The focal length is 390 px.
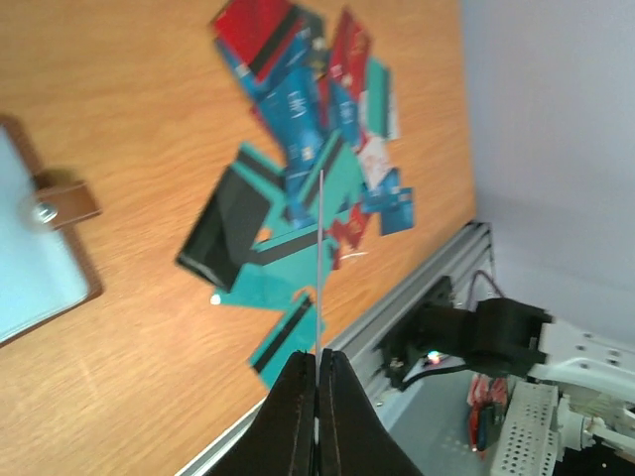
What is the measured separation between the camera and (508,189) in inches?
27.34

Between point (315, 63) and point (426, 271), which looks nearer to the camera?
point (315, 63)

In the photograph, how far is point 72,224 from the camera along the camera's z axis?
20.3cm

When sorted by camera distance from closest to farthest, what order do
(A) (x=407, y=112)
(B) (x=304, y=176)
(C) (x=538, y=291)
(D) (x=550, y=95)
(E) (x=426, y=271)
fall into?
(B) (x=304, y=176) → (A) (x=407, y=112) → (E) (x=426, y=271) → (D) (x=550, y=95) → (C) (x=538, y=291)

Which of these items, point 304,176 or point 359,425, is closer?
point 359,425

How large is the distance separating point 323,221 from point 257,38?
0.551ft

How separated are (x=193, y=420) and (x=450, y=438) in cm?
51.9

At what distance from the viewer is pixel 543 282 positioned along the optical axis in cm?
72.6

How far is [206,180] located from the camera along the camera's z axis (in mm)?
280

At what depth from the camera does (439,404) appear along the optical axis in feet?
1.973

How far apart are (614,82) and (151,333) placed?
672mm

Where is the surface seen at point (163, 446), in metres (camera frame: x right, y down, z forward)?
(-0.103, 0.145, 0.263)

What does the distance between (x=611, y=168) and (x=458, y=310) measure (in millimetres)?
346

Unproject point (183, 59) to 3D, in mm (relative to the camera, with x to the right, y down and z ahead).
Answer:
(-89, -119, 262)

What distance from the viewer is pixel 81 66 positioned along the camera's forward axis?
21.6 cm

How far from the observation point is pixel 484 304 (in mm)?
468

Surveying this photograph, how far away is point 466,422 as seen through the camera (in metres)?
0.689

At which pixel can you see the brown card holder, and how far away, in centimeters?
[40, 247], 19.3 centimeters
